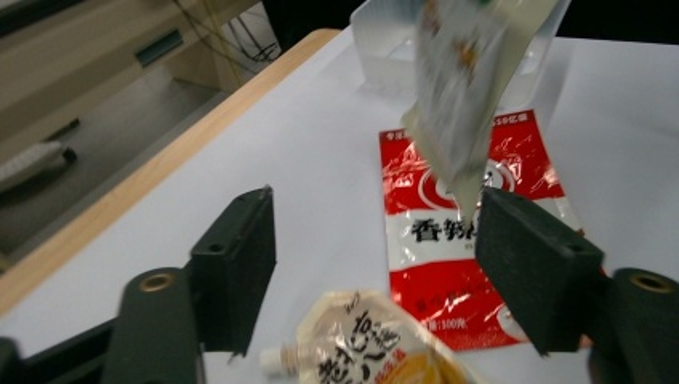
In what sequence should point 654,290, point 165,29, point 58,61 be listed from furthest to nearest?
point 165,29 > point 58,61 > point 654,290

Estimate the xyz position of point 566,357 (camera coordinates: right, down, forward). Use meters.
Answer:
(0.149, 0.109, 0.227)

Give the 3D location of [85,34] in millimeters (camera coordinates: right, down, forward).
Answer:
(-851, -529, 1153)

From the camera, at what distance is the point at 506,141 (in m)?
0.343

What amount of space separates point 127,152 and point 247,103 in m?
1.307

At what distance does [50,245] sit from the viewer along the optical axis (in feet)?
1.353

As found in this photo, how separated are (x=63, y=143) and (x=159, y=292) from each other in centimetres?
214.9

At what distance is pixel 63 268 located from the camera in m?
0.359

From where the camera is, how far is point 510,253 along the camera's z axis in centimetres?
8.5

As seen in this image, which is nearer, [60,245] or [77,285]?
[77,285]

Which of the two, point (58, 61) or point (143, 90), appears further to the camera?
point (143, 90)

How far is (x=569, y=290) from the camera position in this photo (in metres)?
0.067

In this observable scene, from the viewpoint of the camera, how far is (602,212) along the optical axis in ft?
0.954

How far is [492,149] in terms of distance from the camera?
1.128 ft

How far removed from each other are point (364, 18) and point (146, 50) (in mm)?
1209

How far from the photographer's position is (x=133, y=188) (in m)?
0.457

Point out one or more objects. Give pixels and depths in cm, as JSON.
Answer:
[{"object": "spouted pouch", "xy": [377, 343], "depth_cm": 24.4}]
